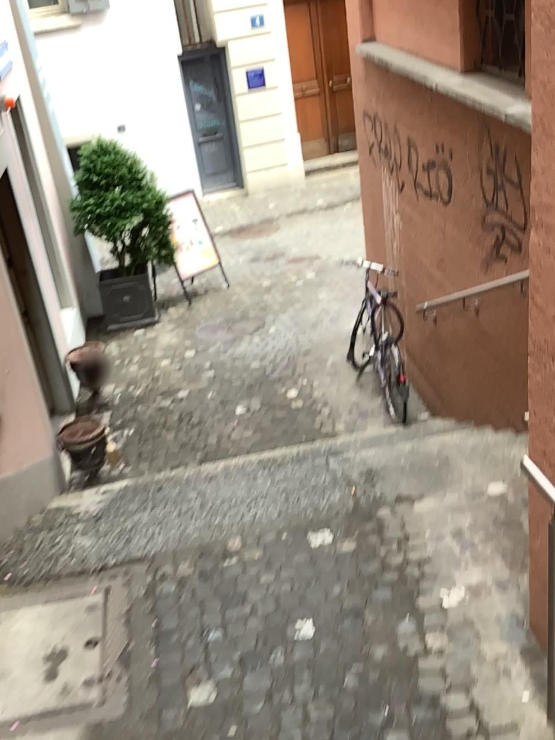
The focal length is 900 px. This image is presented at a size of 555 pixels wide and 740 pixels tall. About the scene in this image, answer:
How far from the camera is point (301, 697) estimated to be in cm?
315

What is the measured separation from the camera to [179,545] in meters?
4.15

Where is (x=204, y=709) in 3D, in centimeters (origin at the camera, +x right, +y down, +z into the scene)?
(-26, 120, 316)

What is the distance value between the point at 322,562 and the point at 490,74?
8.73ft

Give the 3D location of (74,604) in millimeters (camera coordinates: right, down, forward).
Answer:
(-870, 1005, 3838)

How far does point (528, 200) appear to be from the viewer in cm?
262

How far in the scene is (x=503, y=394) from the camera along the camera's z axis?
4.75 meters

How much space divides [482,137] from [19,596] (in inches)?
126

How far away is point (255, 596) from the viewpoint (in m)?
3.73

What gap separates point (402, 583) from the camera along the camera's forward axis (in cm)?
364

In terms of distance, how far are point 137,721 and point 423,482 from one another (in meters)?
1.86

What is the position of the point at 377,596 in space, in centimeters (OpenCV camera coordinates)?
(40, 91, 360)

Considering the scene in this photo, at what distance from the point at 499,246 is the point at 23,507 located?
289 centimetres

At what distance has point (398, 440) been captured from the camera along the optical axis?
194 inches

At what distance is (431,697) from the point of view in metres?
3.05

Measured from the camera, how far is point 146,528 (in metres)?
4.38
